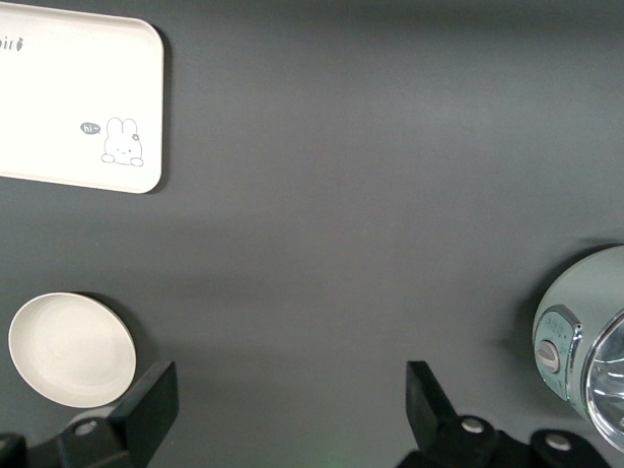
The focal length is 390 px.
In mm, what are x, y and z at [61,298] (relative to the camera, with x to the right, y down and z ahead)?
(-383, 99, 593)

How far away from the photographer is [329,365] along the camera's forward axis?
612 mm

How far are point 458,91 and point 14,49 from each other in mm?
578

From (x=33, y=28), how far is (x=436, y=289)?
2.112 feet

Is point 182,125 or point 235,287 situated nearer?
point 182,125

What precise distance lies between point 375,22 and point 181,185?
0.33 metres

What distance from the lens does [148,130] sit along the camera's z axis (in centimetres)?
52.8

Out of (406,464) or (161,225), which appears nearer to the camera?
(406,464)

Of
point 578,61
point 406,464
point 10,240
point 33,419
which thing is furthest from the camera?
point 33,419

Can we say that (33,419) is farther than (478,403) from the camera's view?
Yes

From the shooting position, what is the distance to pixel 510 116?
0.50 m

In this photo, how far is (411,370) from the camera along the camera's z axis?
139mm

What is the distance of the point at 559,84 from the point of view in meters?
0.49

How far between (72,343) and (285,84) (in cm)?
52.0

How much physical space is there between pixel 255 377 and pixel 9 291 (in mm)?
407

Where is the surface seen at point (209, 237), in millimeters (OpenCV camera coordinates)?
(-148, 4, 566)

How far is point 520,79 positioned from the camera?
1.615ft

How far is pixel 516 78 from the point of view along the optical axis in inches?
19.37

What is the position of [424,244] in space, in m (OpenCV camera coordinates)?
(0.158, 0.014, 0.554)

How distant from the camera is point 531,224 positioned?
53.9 centimetres

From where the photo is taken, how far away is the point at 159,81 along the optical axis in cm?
51.0

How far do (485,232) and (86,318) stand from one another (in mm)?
611

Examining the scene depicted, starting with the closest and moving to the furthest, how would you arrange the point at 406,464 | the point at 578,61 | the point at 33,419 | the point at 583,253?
the point at 406,464, the point at 578,61, the point at 583,253, the point at 33,419
